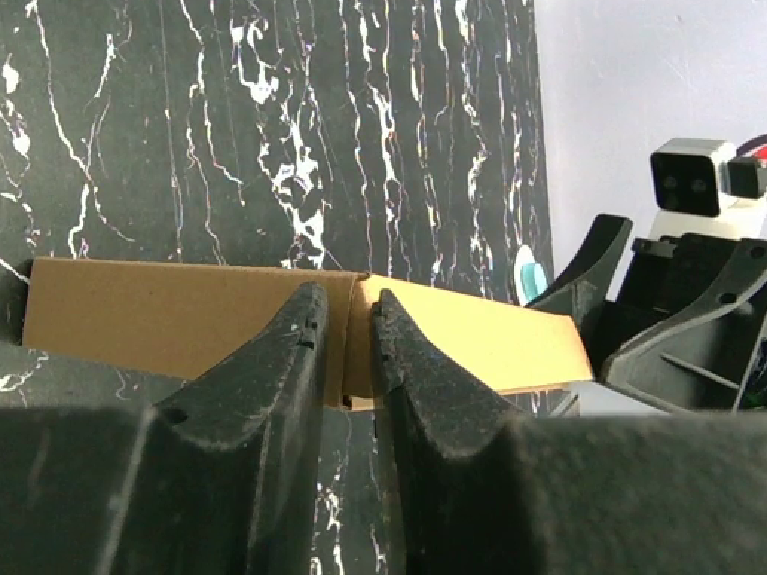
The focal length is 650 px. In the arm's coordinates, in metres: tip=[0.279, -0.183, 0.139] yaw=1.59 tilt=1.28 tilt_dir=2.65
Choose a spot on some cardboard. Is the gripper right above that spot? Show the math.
Cardboard: pixel (158, 318)
Going straight down, the gripper lands at: (198, 300)
Error right in the image ≈ -0.002 m
Error up in the image ≈ -0.005 m
Image right, in the arm's axes = (cos(yaw), sin(yaw)) = (cos(1.59), sin(1.59)) = (-0.019, 1.000)
Image up, in the arm's axes = (-sin(yaw), cos(yaw)) = (-1.000, -0.019)
Move = error right × image right + error up × image up = -0.002 × (-0.019, 1.000) + (-0.005) × (-1.000, -0.019) = (0.005, -0.002) m
Target = tip + move = (0.279, -0.183) + (0.005, -0.002) = (0.284, -0.185) m
Length of the move = √(0.005² + (-0.002)²) = 0.005 m
Lined up (within 0.02 m)? 0.005 < 0.02, so yes
